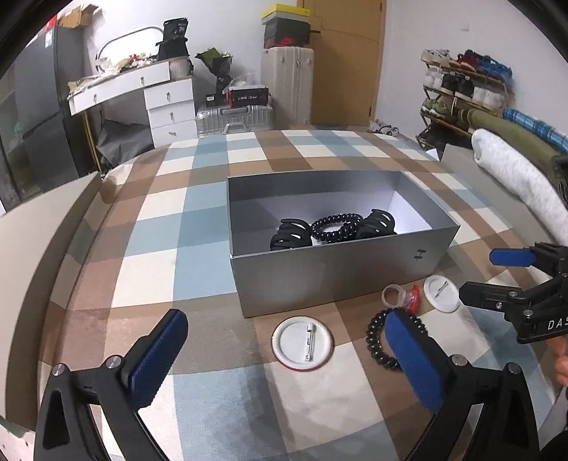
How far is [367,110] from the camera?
2114 millimetres

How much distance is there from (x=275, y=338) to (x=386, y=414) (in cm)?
9.4

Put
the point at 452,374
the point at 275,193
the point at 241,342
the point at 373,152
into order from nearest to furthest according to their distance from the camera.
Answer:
the point at 452,374 < the point at 241,342 < the point at 275,193 < the point at 373,152

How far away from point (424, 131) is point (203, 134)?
1.570 meters

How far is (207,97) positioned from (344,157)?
1.261 meters

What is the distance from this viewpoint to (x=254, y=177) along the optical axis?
195 mm

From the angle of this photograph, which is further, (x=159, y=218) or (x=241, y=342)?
(x=159, y=218)

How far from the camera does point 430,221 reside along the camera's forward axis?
0.617 feet

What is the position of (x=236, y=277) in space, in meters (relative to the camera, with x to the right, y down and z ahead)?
(-0.027, 0.026, 0.129)

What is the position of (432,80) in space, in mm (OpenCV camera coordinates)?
(975, -1024, 1076)

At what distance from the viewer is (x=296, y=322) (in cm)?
15.6

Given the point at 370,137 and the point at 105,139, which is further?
the point at 105,139

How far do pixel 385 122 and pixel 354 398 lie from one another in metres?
2.458

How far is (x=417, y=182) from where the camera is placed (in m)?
0.353

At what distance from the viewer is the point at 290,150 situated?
0.414 m

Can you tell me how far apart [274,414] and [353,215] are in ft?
0.627

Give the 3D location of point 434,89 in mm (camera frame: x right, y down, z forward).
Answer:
(984, -958, 1090)

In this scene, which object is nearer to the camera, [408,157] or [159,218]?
[159,218]

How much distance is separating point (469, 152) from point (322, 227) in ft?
1.578

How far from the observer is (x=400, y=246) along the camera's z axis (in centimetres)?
14.7

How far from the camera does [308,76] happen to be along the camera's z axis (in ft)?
4.448

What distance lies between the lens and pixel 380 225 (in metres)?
0.178

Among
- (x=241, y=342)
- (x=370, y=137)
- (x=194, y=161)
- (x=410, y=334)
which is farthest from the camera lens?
(x=370, y=137)
